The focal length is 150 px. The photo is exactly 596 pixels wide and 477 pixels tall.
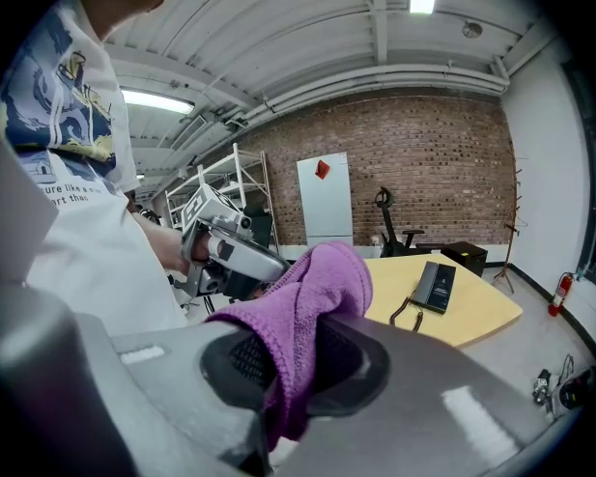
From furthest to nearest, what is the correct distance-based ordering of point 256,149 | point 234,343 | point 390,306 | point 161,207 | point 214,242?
point 161,207, point 256,149, point 390,306, point 214,242, point 234,343

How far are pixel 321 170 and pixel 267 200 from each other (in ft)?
4.027

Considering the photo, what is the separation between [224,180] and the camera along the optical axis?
2.531m

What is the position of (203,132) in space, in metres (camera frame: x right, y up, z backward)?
(-1.572, 1.761, -1.866)

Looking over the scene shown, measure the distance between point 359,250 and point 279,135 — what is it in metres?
2.075

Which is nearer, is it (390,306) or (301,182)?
(390,306)

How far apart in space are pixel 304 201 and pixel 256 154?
122.2cm

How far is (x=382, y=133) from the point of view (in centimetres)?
142.4

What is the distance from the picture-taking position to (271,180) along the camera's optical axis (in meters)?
2.217

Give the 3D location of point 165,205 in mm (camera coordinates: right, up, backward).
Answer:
(-3984, 1003, -3467)

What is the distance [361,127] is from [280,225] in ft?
6.013

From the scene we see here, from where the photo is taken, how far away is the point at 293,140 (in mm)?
1892

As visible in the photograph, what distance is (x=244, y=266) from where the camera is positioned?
150 mm

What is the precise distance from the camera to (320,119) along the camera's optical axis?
1.652 metres

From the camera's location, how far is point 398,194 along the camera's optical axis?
5.153 feet

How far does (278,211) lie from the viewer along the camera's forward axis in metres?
2.337

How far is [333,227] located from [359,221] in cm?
64.4

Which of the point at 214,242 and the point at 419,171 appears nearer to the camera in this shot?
the point at 214,242

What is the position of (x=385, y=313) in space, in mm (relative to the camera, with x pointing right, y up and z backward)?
(266, -227, -378)

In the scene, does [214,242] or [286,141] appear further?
[286,141]

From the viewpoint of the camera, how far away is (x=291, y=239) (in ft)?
7.849

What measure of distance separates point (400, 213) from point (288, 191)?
1.589 meters

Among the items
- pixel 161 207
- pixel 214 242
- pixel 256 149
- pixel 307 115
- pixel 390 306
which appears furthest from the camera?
pixel 161 207
